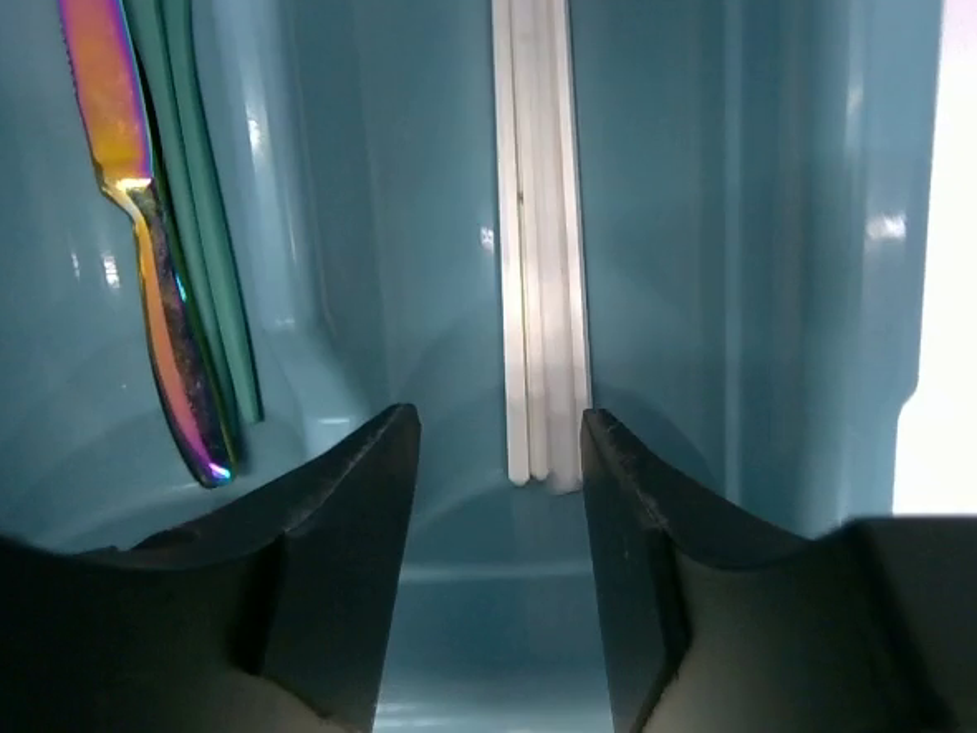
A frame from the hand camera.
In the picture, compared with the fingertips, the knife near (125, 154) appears higher.
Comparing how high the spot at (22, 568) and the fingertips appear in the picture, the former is lower.
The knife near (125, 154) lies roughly 14.1 cm from the fingertips.
